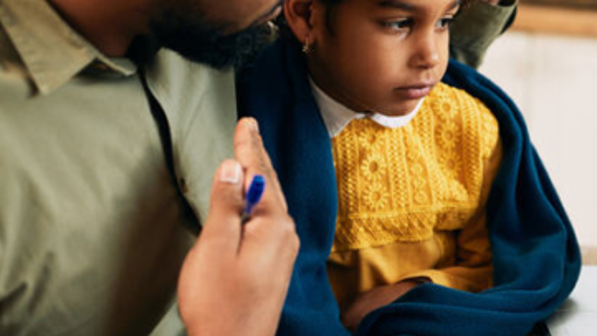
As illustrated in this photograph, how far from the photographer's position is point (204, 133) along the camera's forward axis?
3.71ft

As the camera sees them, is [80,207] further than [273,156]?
No

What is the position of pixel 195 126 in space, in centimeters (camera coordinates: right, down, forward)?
(-10, -4, 112)

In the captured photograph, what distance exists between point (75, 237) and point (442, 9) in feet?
1.75

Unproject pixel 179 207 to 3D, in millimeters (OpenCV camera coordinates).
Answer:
(-105, 36, 1066)

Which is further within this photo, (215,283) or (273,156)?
(273,156)

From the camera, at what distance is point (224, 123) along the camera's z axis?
1.21 metres

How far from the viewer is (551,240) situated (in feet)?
4.12

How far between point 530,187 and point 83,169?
1.88 feet

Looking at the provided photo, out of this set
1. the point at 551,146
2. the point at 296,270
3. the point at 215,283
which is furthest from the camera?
the point at 551,146

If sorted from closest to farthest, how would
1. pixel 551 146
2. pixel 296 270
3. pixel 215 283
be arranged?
1. pixel 215 283
2. pixel 296 270
3. pixel 551 146

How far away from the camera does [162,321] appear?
104cm

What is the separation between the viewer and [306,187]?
1.26 meters

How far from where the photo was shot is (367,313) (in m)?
1.25

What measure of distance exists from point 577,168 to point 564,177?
0.05m

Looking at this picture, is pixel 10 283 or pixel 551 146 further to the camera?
pixel 551 146

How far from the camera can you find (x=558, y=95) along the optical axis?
2912 mm

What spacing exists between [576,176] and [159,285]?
2.09m

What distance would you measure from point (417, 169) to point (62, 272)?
1.76ft

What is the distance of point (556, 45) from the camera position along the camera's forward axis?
2871 mm

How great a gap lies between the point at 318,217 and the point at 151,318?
0.27 m

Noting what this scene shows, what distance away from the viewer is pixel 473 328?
1.12 metres

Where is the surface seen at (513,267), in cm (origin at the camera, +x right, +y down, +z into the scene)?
(23, 11, 124)
